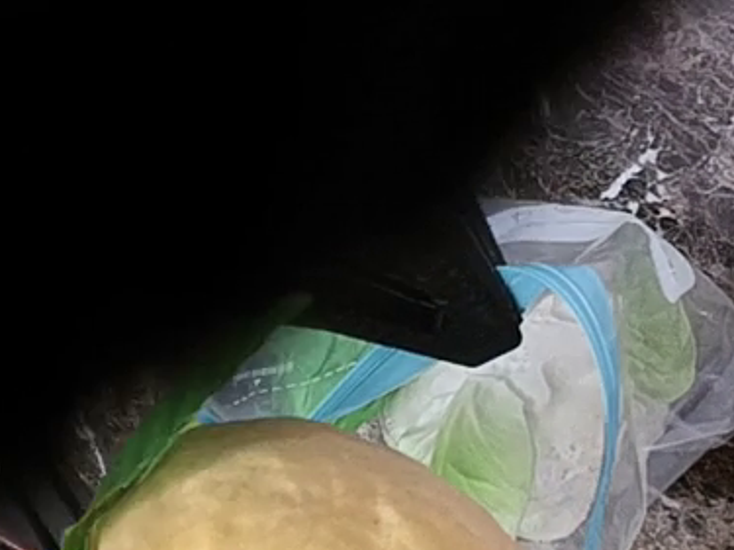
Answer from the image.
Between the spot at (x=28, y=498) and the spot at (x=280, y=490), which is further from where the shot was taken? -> The spot at (x=28, y=498).
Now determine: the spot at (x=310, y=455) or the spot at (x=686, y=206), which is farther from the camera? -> The spot at (x=686, y=206).
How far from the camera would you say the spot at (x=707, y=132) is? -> ~31.0 centimetres.
